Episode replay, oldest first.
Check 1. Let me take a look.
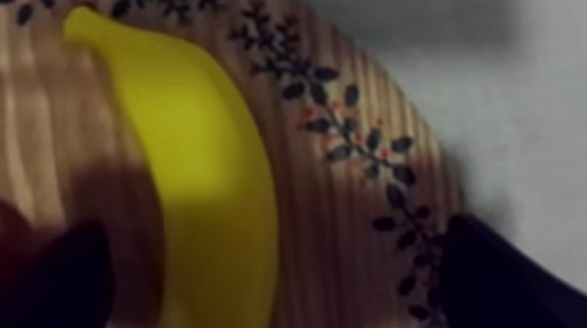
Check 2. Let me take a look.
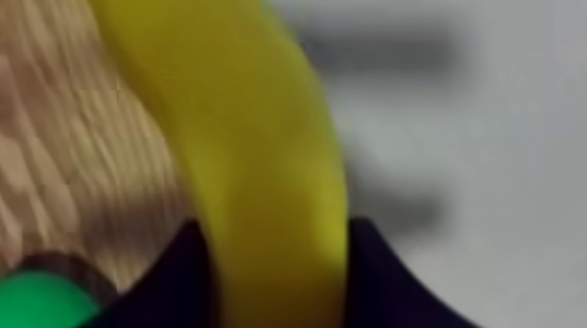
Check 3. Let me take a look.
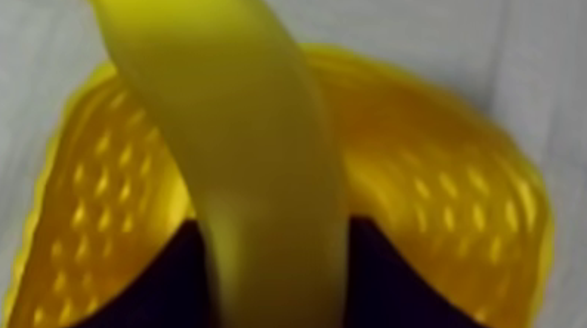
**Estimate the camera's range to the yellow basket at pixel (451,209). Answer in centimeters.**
24.4

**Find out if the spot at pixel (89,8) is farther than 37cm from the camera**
no

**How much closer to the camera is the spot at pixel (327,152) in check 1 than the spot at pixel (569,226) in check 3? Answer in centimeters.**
12.2

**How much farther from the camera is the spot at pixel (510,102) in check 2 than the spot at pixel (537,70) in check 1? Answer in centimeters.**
9.1

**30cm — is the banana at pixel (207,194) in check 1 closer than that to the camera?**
yes

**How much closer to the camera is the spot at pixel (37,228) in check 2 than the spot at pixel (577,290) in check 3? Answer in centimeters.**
4.6

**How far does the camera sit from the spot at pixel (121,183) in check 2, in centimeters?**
25.8

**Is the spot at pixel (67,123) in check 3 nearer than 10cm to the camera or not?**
no

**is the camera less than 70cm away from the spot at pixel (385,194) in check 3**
yes

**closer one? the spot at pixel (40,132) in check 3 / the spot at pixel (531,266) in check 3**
spot at pixel (531,266) in check 3

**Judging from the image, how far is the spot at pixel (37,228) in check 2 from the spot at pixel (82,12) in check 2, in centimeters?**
10.6

